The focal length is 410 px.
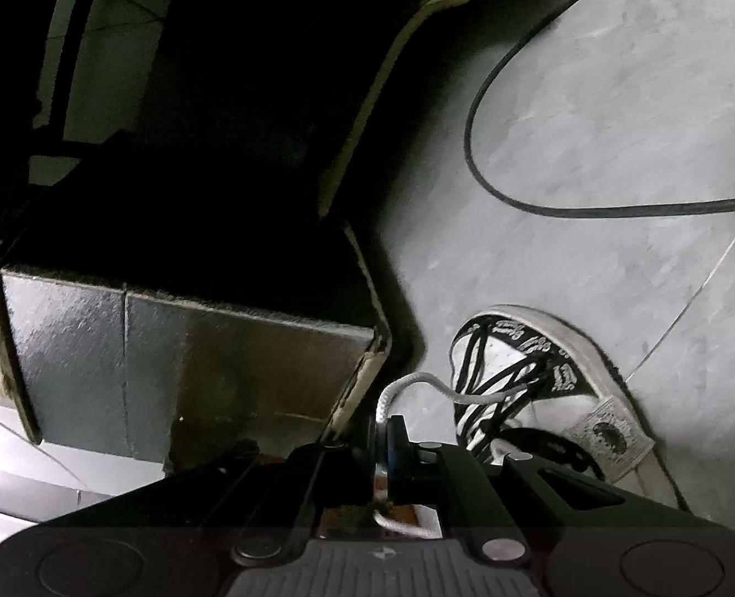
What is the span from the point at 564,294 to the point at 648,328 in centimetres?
8.4

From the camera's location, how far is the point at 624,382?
0.765 ft

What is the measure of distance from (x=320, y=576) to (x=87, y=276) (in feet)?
1.25

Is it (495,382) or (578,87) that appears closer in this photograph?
(495,382)

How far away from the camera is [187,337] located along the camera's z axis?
1.249 feet

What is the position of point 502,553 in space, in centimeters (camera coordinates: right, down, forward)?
(2.0, 3.7, 5.0)

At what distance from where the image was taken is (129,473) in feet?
2.48

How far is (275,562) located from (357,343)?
38.9 centimetres

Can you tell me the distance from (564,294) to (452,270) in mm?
167

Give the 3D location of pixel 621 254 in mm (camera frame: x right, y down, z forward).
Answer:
(182, -35, 254)

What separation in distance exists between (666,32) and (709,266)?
20.6 centimetres

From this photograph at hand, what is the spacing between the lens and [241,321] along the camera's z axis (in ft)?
1.27

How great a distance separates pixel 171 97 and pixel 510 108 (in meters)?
0.52

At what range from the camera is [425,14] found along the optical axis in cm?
39.4

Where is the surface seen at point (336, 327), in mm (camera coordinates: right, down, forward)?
(-32, 30, 424)

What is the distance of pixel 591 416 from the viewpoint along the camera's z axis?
0.20 meters

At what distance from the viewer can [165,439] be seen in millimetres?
465

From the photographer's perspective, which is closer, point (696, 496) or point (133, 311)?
point (696, 496)

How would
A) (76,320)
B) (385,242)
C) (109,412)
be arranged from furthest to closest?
(385,242) > (109,412) > (76,320)

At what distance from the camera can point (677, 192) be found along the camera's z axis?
8.44 inches

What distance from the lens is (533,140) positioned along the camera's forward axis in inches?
14.22

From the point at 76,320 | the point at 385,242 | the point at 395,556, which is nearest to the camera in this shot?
the point at 395,556

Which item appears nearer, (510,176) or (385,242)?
(510,176)
